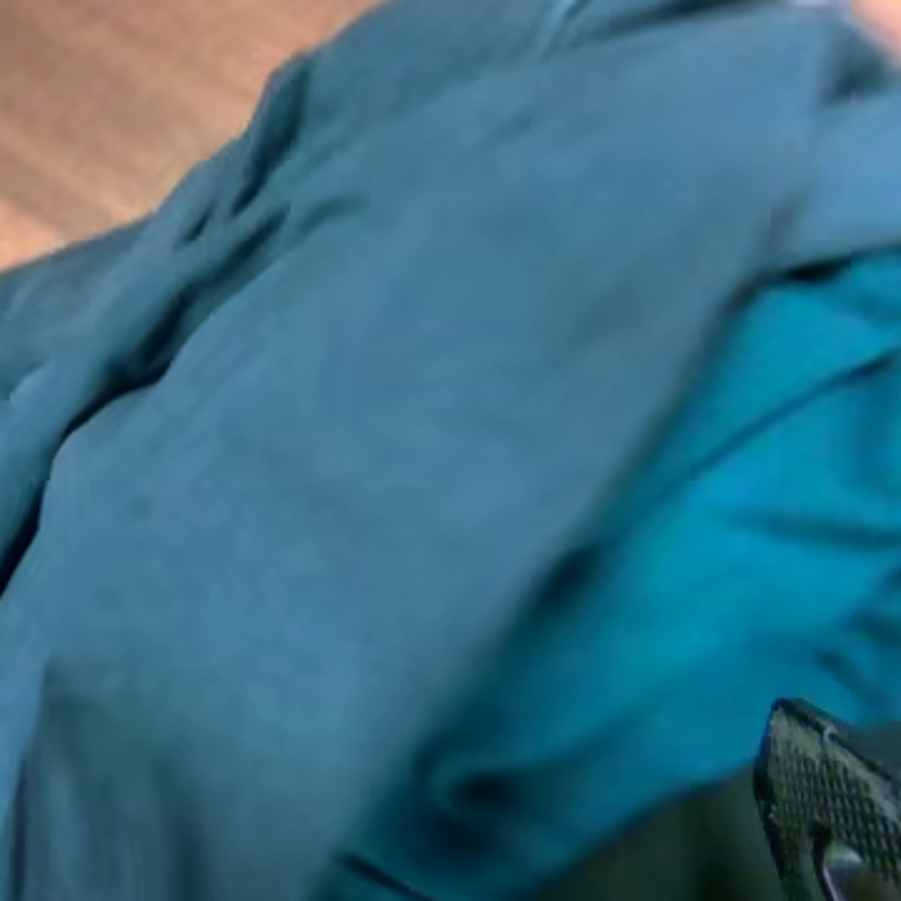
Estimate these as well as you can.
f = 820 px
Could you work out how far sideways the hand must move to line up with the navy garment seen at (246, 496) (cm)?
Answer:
left 2.2 cm
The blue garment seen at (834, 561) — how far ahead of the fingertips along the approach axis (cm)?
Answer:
about 5.1 cm
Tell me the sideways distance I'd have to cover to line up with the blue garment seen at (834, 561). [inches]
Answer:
right 3.3 in
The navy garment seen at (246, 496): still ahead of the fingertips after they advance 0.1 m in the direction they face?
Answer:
no
